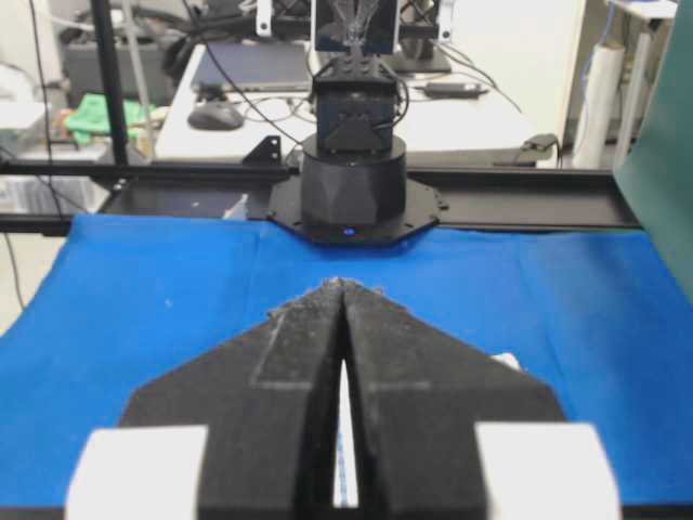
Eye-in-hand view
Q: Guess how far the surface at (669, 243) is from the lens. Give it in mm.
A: about 756 millimetres
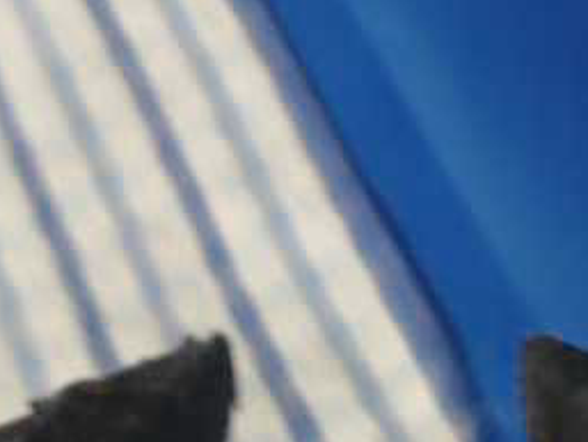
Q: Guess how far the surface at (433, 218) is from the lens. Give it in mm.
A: about 300 millimetres
